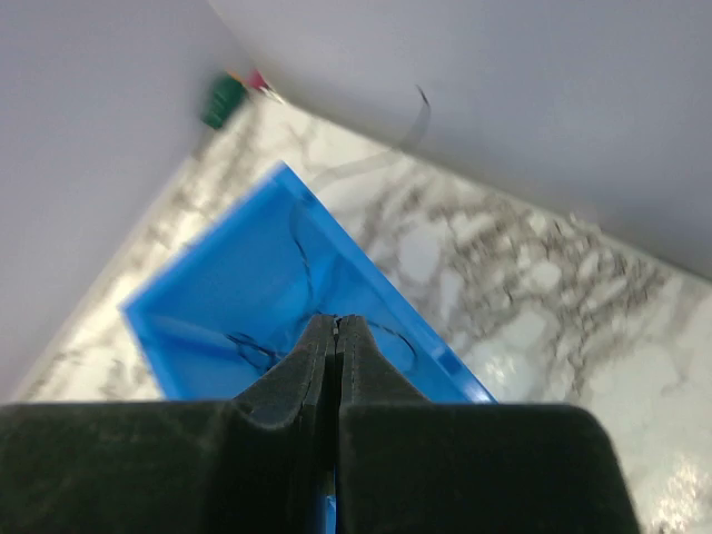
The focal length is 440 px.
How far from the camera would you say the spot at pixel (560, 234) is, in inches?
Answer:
Around 13.2 in
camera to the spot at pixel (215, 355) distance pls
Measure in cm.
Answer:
Around 33.7 cm
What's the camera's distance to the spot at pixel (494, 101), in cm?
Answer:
Around 30.4 cm
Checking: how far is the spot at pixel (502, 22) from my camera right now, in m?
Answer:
Around 0.241 m
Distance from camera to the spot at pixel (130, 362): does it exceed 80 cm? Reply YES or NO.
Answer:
NO
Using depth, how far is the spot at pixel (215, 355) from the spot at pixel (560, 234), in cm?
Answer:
Around 28.3 cm
